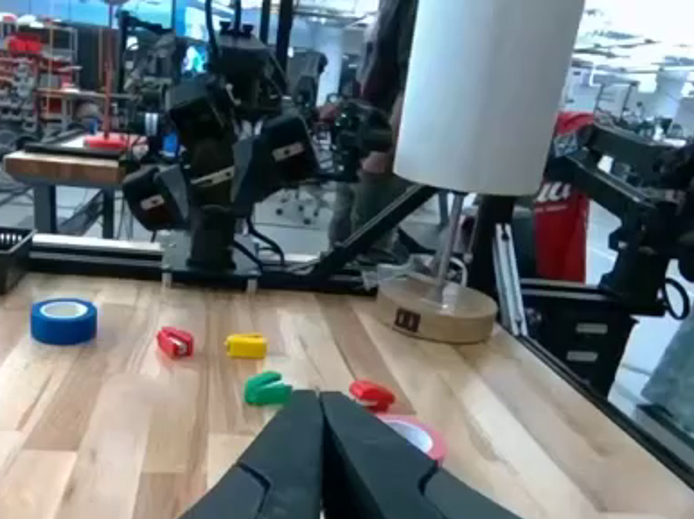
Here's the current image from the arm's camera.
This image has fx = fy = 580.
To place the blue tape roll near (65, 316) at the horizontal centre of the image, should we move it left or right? right
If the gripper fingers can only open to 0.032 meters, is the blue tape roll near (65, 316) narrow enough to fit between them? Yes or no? no
